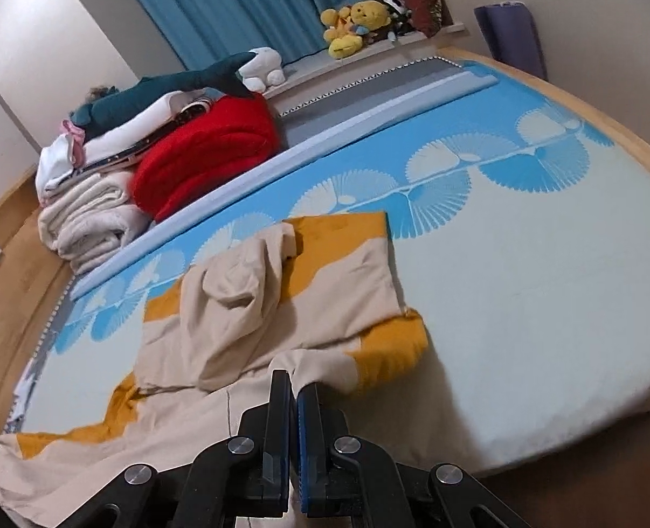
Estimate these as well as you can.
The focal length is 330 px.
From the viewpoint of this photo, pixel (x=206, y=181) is 109.8 cm away.
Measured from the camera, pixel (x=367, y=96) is 119.6 cm away.
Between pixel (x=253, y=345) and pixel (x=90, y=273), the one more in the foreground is pixel (x=253, y=345).
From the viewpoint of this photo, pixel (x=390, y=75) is 128.0 cm away.
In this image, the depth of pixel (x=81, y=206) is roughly 111.0 cm.
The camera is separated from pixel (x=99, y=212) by 110.2 cm.
